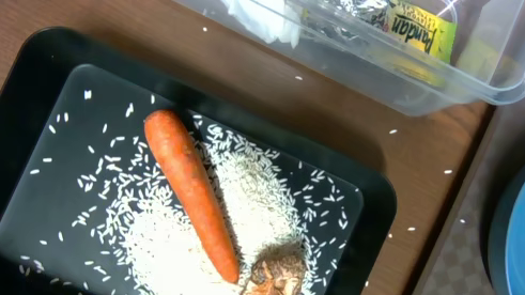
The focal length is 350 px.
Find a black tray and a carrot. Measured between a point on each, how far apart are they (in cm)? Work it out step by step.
Black tray: pixel (11, 197), depth ≈ 25.5 cm
Carrot: pixel (168, 137), depth ≈ 23.9 cm
Offset across the image ≈ 12.9 cm
Depth offset = 25.5 − 23.9 = 1.6 cm
Distance = √(offset across the image² + depth offset²) = √(12.9² + 1.6²) = 13.0 cm
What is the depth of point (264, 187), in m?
0.27
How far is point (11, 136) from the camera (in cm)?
24.1
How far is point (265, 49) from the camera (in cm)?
27.6
